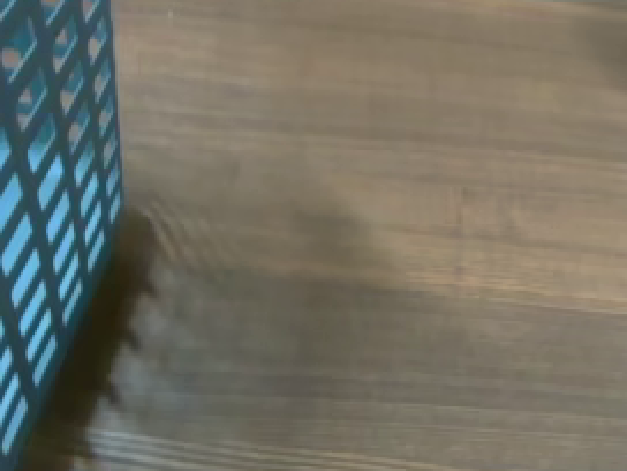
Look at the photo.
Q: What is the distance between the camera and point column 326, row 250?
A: 0.499m
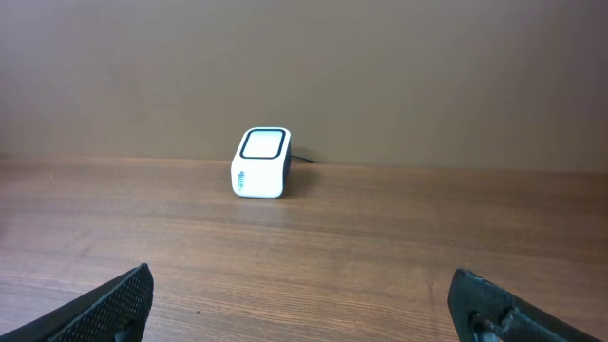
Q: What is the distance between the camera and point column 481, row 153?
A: 0.578m
